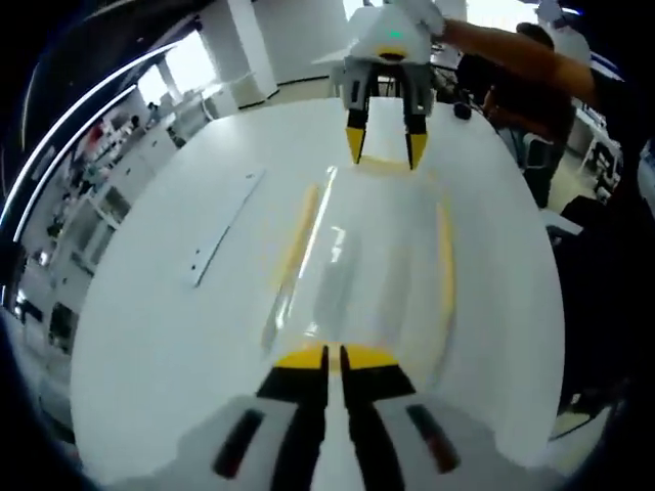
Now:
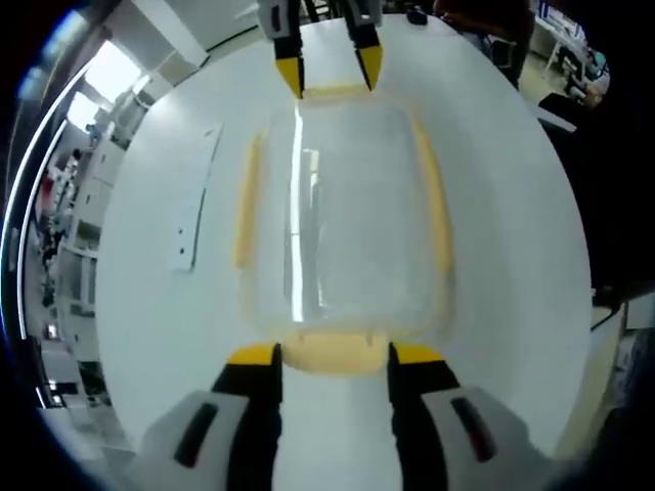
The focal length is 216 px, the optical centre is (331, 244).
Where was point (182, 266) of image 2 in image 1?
[190, 280]
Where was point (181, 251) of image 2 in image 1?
[193, 267]
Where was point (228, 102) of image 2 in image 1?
[277, 152]
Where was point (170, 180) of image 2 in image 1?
[206, 201]
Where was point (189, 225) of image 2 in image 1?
[207, 249]
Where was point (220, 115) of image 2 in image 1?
[266, 161]
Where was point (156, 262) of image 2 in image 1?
[169, 263]
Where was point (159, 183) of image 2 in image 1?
[196, 198]
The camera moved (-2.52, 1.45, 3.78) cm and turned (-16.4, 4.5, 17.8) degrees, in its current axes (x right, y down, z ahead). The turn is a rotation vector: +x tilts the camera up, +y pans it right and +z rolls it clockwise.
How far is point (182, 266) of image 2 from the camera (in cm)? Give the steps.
Same point in image 1: (190, 280)
Lens distortion: too large to triangulate
Depth ≈ 26.1 cm
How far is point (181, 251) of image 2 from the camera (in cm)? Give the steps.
Same point in image 1: (193, 267)
Lens distortion: too large to triangulate
Depth ≈ 26.9 cm
